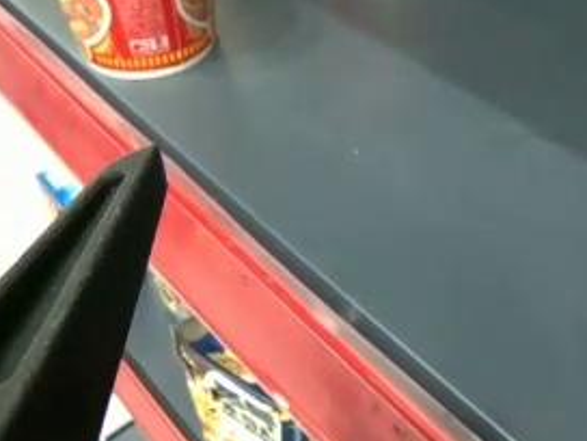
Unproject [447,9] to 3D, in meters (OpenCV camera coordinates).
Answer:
(0.091, -0.124, 0.404)

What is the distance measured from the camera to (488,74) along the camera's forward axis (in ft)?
1.170

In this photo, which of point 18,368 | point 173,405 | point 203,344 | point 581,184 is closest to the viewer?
point 18,368

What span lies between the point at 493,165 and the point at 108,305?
24.0cm

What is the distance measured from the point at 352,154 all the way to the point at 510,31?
0.133m

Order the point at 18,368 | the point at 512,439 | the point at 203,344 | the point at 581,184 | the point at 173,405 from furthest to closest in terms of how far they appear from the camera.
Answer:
1. the point at 173,405
2. the point at 203,344
3. the point at 581,184
4. the point at 512,439
5. the point at 18,368

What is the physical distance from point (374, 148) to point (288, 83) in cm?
6.8

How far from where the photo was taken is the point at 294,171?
1.053 ft

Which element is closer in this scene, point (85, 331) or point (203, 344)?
point (85, 331)

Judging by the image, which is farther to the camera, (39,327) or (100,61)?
(100,61)

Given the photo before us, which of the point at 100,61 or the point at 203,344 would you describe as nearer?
the point at 100,61

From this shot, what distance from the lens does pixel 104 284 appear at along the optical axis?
0.102 m

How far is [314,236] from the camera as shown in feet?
0.954

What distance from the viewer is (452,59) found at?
1.211ft

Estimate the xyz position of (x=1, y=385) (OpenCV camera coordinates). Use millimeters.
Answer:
(-31, 18, 82)

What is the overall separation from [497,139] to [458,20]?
0.351ft

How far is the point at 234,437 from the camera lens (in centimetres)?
60.4

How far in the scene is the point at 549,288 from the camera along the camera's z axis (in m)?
0.261

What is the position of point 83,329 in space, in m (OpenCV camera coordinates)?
(-0.026, 0.014, 0.095)

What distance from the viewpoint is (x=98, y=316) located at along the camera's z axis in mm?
100

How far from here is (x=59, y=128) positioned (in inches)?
16.12

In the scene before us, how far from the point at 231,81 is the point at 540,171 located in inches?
6.52

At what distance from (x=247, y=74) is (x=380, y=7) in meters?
0.097
